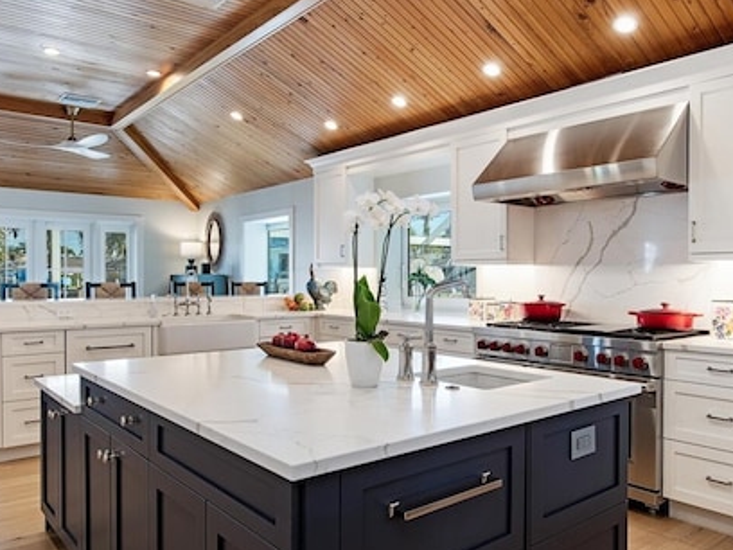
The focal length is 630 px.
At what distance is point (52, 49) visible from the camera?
5093 mm

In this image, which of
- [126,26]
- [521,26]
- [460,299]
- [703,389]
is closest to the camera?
[703,389]

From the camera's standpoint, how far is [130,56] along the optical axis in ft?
17.4

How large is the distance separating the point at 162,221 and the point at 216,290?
1.71 meters

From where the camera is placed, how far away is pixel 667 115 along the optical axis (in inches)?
133

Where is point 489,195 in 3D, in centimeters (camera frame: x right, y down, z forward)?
(79, -51, 399)

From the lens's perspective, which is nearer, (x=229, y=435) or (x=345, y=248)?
(x=229, y=435)

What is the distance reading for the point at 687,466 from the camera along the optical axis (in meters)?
3.13

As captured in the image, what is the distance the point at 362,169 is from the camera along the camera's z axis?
18.8 feet

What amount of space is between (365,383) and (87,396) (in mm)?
1163

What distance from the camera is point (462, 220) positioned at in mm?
4629

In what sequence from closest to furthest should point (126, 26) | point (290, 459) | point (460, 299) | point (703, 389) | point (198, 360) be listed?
1. point (290, 459)
2. point (198, 360)
3. point (703, 389)
4. point (126, 26)
5. point (460, 299)

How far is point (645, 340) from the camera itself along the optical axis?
3.22m

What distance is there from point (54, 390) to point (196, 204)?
708cm

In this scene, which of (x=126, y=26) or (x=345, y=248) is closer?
(x=126, y=26)

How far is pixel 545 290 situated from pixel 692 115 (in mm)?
1553

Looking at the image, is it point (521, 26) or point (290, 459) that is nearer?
point (290, 459)

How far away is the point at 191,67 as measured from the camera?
17.7 ft

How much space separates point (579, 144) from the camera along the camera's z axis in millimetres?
3635

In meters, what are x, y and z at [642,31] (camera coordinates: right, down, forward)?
(1.52, -1.34, 3.45)

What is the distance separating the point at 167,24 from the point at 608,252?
350 cm

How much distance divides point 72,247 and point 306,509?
8709 mm

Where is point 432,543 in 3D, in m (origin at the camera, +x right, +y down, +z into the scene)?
(0.15, 0.62, 1.43)
